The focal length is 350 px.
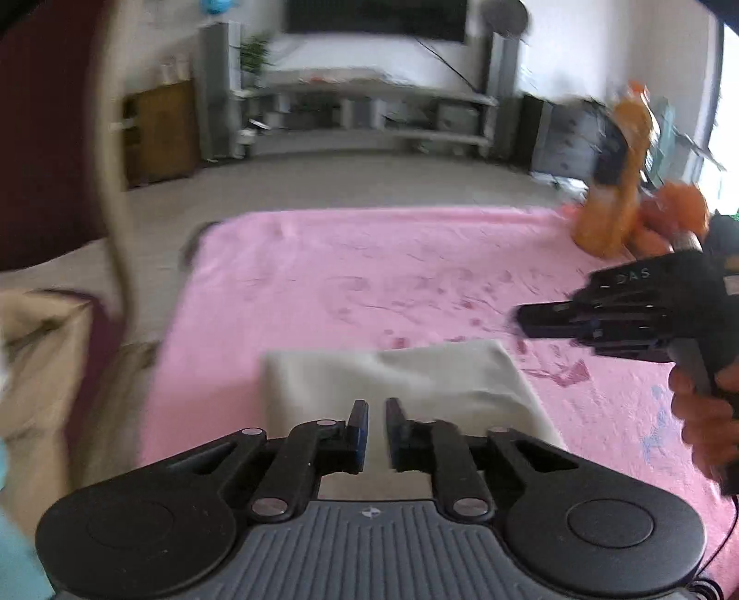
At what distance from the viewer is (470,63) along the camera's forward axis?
5.171ft

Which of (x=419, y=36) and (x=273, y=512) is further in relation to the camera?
(x=419, y=36)

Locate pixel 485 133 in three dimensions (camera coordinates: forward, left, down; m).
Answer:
(1.562, -0.598, -1.024)

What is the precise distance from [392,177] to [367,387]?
47.50 inches

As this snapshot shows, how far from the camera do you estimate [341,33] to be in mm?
1439

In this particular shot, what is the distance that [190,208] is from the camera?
120.5 centimetres

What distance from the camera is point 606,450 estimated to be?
151 mm

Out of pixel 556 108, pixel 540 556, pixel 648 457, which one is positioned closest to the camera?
pixel 540 556

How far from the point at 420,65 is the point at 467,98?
342mm

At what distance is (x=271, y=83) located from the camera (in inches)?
62.95

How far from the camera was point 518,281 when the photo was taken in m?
0.242

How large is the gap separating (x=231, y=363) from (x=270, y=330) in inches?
1.38

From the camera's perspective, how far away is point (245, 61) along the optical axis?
4.795ft

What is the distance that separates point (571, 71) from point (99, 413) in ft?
8.345

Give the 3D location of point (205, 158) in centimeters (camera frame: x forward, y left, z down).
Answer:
(162.9, 95.7, -95.4)

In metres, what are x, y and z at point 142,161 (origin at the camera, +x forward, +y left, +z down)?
(1.554, 1.393, -0.989)

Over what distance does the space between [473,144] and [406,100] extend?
616 mm

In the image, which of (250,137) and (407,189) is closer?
(407,189)

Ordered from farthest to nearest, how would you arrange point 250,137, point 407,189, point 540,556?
point 250,137, point 407,189, point 540,556

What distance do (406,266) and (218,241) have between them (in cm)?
18.6

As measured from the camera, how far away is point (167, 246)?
1032 mm

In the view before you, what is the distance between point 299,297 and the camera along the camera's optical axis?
0.799 feet
